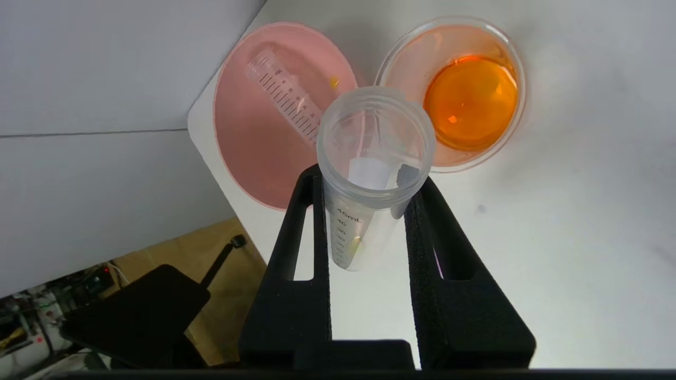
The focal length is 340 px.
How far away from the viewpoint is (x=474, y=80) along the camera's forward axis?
0.864 ft

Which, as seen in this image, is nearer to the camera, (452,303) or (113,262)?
(452,303)

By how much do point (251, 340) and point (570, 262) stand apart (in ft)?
0.897

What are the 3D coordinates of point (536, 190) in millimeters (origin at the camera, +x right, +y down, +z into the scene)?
(154, 2, 259)

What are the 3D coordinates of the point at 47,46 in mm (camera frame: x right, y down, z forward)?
(-220, -108, 259)

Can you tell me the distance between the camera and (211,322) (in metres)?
1.802

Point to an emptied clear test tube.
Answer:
(372, 158)

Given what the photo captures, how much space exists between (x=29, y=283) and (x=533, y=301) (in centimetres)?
75.6

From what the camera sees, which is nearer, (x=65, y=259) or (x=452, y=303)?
(x=452, y=303)

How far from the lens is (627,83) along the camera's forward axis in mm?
222

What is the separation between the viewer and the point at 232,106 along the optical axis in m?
0.317

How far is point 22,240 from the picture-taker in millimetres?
457

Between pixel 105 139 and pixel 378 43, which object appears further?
pixel 105 139

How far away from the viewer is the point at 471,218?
287 millimetres

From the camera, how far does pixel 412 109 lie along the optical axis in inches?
3.92

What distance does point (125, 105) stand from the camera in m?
0.358

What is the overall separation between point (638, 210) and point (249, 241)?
144.8cm

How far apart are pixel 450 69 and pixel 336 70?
9.7 cm
